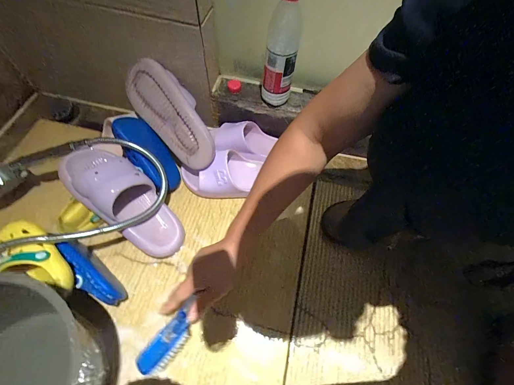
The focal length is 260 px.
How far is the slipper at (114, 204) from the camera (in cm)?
50.5
